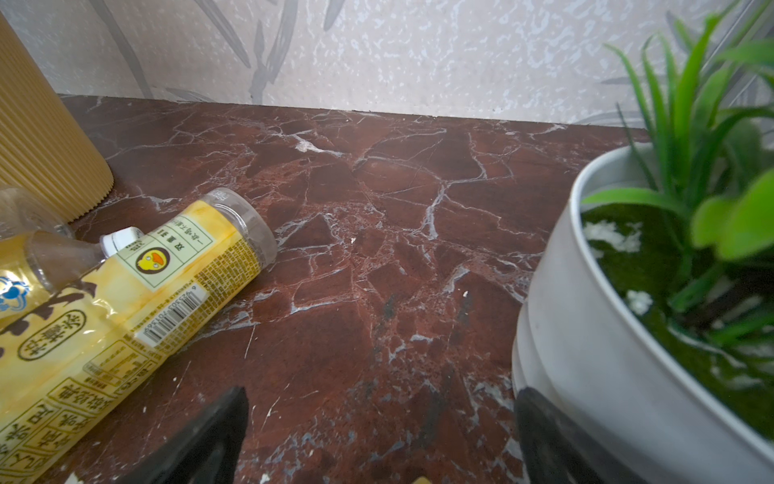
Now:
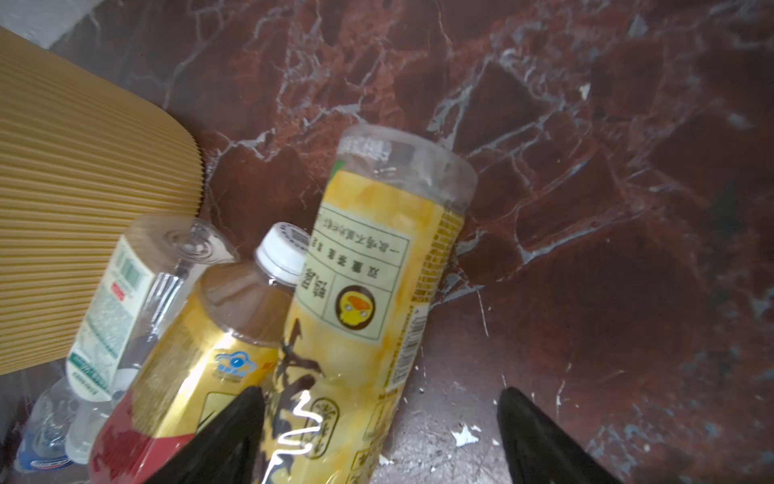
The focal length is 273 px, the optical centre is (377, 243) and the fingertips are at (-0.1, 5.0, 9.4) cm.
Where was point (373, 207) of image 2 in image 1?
[201, 216]
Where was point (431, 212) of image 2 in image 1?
[233, 233]
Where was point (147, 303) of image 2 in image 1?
out of view
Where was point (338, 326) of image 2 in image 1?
[131, 267]
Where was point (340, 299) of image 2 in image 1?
[146, 252]
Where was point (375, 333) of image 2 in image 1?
[155, 282]
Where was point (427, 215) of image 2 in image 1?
[230, 234]
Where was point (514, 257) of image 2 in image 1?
[287, 308]
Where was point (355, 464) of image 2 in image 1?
[55, 391]
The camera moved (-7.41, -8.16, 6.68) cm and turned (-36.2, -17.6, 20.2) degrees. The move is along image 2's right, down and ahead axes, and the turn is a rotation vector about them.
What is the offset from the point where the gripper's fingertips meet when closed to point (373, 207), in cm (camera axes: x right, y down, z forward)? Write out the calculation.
Same point in image 1: (201, 216)
Lens distortion: small
Without the rotation = (201, 216) rotated by (36.2, 17.6, -20.2) degrees = (250, 87)
Parallax in x = 250 - 373 = -123 px
Pixels from centre = 250 - 377 = -127 px
Depth = (focal length * move right - pixels from centre * move ahead) / parallax = (273 * (-7.41) - (-127) * 6.68) / (-123) = (-2022.93 - (-848.36)) / (-123) = -1174.57 / (-123) = 9.5 cm
Right of the camera = (x - centre x) * depth / focal length = (373 - 377) * 9.5 / 273 = -0.1 cm
Down from the camera = (y - centre y) * depth / focal length = (207 - 243) * 9.5 / 273 = -1.3 cm
Offset = (right, down, depth) - fingertips = (-0.1, -1.3, 9.5) - (-0.1, 5.0, 9.4) = (0.0, -6.3, 0.1) cm
Would the fingertips close on that exact spot? no
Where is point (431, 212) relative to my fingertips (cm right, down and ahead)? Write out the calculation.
Same point in image 1: (233, 233)
Lens distortion: small
Without the rotation = (233, 233) rotated by (36.2, 17.6, -20.2) degrees = (286, 91)
Parallax in x = 286 - 431 = -145 px
Pixels from centre = 286 - 377 = -91 px
Depth = (focal length * move right - pixels from centre * move ahead) / parallax = (273 * (-7.41) - (-91) * 6.68) / (-145) = (-2022.93 - (-607.88)) / (-145) = -1415.05 / (-145) = 9.8 cm
Right of the camera = (x - centre x) * depth / focal length = (431 - 377) * 9.8 / 273 = 1.9 cm
Down from the camera = (y - centre y) * depth / focal length = (212 - 243) * 9.8 / 273 = -1.1 cm
Offset = (right, down, depth) - fingertips = (1.9, -1.1, 9.8) - (-0.1, 5.0, 9.4) = (2.0, -6.1, 0.4) cm
Would the fingertips close on that exact spot? no
